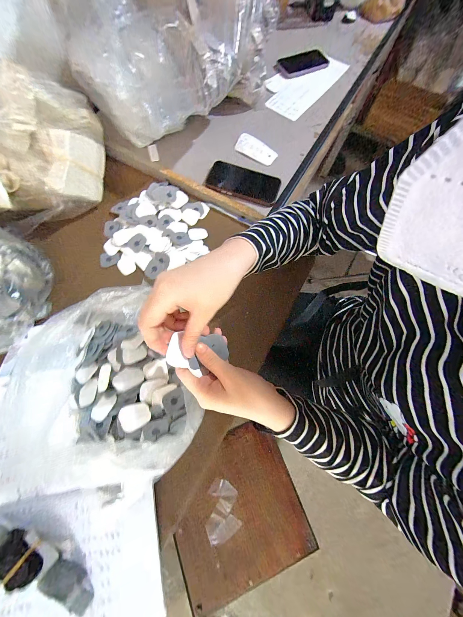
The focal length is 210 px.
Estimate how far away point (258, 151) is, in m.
0.521
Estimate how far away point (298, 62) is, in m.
0.612
